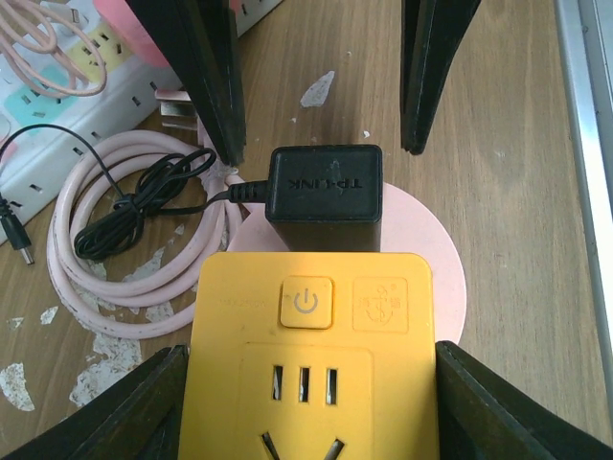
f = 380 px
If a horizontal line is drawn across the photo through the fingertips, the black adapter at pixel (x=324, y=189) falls above it.
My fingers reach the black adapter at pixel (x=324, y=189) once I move 0.00 m right, 0.04 m up and 0.04 m forward.
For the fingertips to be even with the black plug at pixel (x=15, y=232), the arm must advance 0.11 m.
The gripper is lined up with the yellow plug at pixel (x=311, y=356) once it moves 0.00 m right and 0.01 m up.
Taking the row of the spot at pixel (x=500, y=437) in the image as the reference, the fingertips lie above it.
